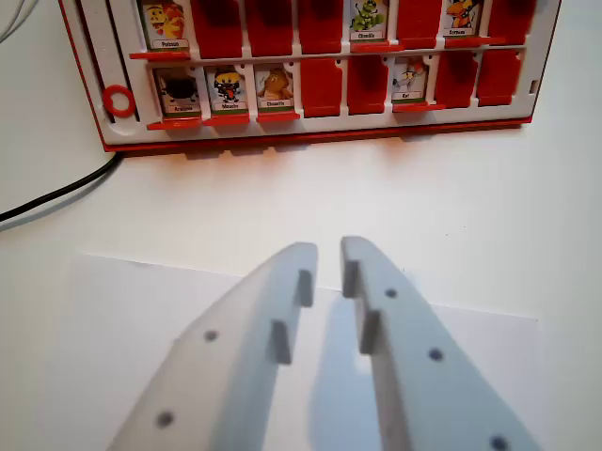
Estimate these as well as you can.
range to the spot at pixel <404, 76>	223 mm.
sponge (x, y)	No sponge visible.
